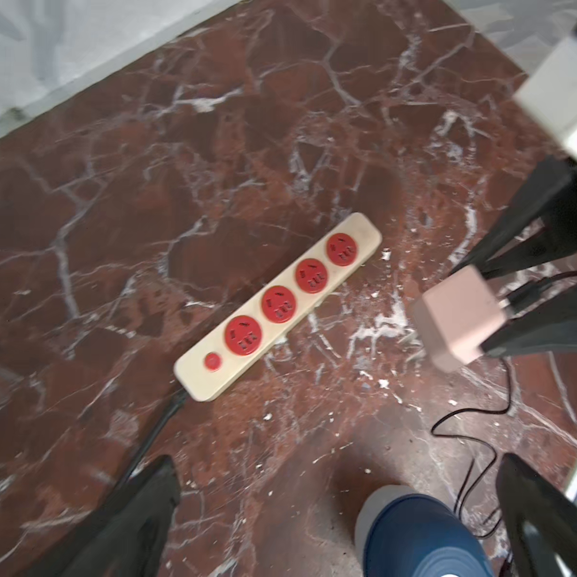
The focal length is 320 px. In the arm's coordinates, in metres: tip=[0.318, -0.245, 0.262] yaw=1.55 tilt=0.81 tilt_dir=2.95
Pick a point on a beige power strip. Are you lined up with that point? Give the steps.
Beige power strip: pixel (239, 341)
Where the gripper would land, going straight down: (293, 422)
Gap right in the image ≈ -0.057 m
Gap up in the image ≈ 0.072 m
Image right, in the arm's axes = (cos(yaw), sin(yaw)) = (cos(1.55), sin(1.55)) = (0.021, 1.000)
Image up, in the arm's axes = (-sin(yaw), cos(yaw)) = (-1.000, 0.021)
Move = gap right * image right + gap up * image up = -0.057 * (0.021, 1.000) + 0.072 * (-1.000, 0.021) = (-0.073, -0.055) m
Goal = tip + move = (0.318, -0.245) + (-0.073, -0.055) = (0.245, -0.300) m
Length of the move = sqrt((-0.073)^2 + (-0.055)^2) = 0.091 m
Lined up (within 0.02 m)? 0.091 >= 0.02, so no
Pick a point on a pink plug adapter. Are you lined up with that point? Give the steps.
Pink plug adapter: pixel (457, 313)
Where the gripper would land, going straight down: (293, 422)
Gap right in the image ≈ 0.078 m
Gap up in the image ≈ 0.061 m
Image right, in the arm's axes = (cos(yaw), sin(yaw)) = (cos(1.55), sin(1.55)) = (0.021, 1.000)
Image up, in the arm's axes = (-sin(yaw), cos(yaw)) = (-1.000, 0.021)
Move = gap right * image right + gap up * image up = 0.078 * (0.021, 1.000) + 0.061 * (-1.000, 0.021) = (-0.059, 0.079) m
Goal = tip + move = (0.318, -0.245) + (-0.059, 0.079) = (0.259, -0.166) m
Length of the move = sqrt((-0.059)^2 + 0.079^2) = 0.099 m
Lined up (within 0.02 m)? 0.099 >= 0.02, so no
